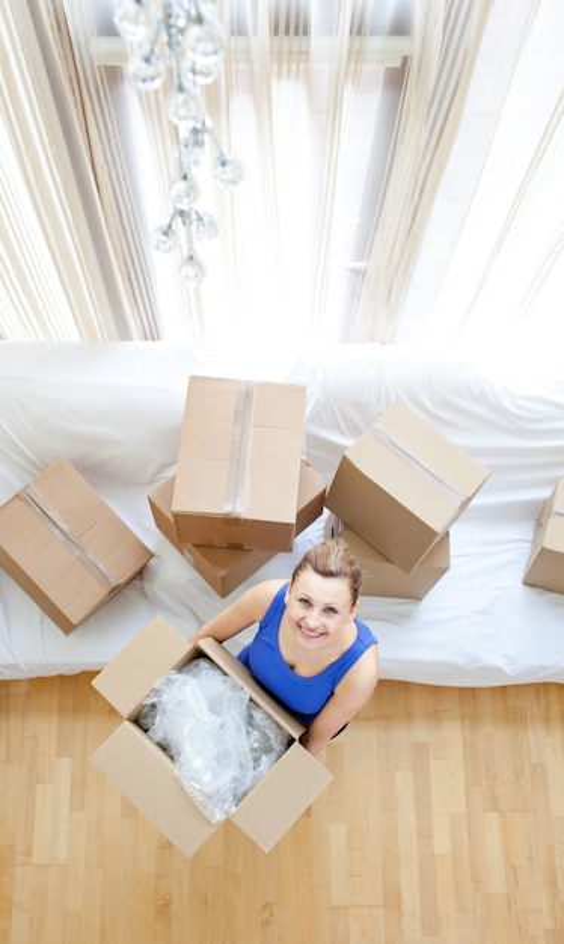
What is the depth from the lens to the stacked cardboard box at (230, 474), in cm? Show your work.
Edges: (245, 382), (230, 548)
Actual size parallel to the image plane ≈ 35.6 cm
Size in the image = √((245 - 230)² + (548 - 382)²) = 167 px
Focal length ≈ 770 px
Distance = focal length × actual size / size in the image = 770 × 35.6 / 167 = 164.1 cm
